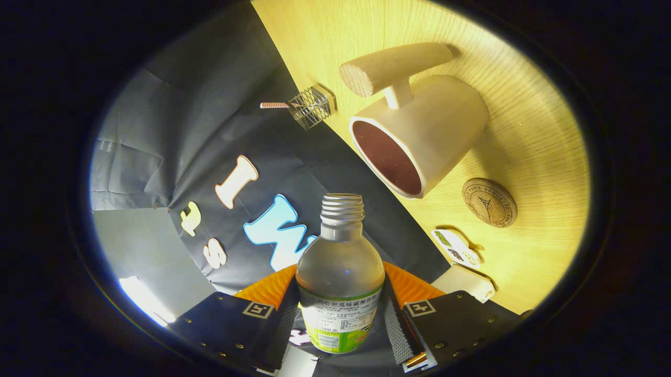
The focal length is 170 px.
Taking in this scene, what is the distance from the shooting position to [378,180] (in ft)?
2.046

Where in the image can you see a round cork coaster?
[489, 202]

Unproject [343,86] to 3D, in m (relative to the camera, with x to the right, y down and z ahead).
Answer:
(0.007, -0.247, 0.275)

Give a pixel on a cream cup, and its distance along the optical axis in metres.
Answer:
[419, 141], 0.082 metres

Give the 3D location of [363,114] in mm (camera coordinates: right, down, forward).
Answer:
(14, -57, 94)

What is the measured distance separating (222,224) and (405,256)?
87.2cm

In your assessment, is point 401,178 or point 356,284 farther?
point 401,178

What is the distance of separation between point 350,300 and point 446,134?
0.428 feet

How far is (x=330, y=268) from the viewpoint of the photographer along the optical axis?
0.094 metres

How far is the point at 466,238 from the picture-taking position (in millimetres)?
276

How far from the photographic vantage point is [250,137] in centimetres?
69.8

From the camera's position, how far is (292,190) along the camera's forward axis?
661mm

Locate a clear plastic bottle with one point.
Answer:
[341,267]

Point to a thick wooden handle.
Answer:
(393,68)

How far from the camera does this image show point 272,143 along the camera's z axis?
26.80 inches

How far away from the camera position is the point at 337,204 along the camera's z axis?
0.104m

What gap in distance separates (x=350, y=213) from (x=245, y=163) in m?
0.762

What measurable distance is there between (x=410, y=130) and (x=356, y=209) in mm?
62

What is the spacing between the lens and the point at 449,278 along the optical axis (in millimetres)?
385

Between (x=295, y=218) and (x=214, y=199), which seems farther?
(x=214, y=199)

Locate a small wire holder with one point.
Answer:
(312, 107)

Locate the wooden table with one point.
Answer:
(545, 131)
